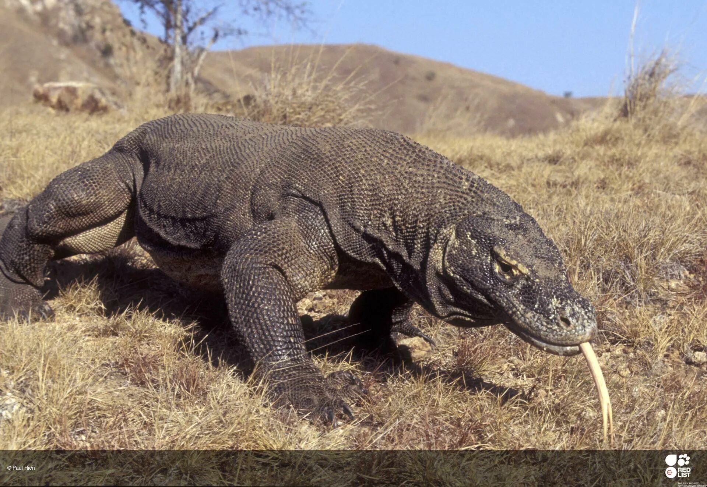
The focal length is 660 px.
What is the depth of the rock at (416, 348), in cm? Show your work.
Edge pixels: (403, 339), (424, 359)
Actual span ≈ 15.6 cm
Span in the image = √((424 − 403)² + (359 − 339)²) = 29 px
Depth = focal length × actual span / span in the image = 660 × 15.6 / 29 = 355.0 cm
